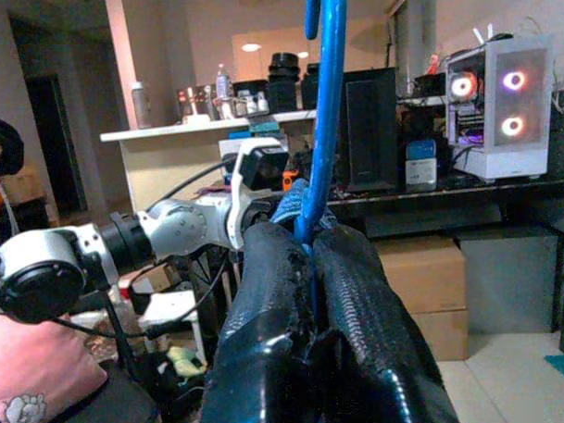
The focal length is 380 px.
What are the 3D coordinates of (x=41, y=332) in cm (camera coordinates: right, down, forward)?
(-58.5, 29.4, 89.1)

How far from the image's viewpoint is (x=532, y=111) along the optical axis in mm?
1185

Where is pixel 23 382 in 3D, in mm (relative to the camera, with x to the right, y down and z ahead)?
(-600, 398, 856)

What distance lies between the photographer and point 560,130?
1233 mm

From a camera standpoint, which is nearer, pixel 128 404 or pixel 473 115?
pixel 128 404

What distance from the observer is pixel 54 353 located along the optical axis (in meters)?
0.908

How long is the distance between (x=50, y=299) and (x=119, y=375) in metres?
0.872

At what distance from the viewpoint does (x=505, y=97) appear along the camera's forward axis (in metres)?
1.174

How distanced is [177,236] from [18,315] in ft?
0.513

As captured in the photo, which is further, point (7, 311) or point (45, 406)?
point (45, 406)

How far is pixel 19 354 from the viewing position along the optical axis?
0.856 meters

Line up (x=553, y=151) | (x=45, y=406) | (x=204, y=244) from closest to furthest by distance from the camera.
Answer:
(x=204, y=244) → (x=45, y=406) → (x=553, y=151)

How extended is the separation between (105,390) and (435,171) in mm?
1324

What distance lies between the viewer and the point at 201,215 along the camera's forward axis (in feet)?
1.374

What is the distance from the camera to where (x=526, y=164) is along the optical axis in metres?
1.243

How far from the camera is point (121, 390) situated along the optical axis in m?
1.004

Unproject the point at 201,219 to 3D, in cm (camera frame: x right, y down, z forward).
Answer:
(-9.1, 0.9, 41.7)

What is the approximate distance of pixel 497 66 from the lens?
1146mm

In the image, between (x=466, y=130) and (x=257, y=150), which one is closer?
(x=257, y=150)

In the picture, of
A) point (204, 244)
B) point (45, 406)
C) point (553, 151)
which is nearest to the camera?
point (204, 244)

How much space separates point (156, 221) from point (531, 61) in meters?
1.267

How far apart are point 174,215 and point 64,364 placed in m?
0.778
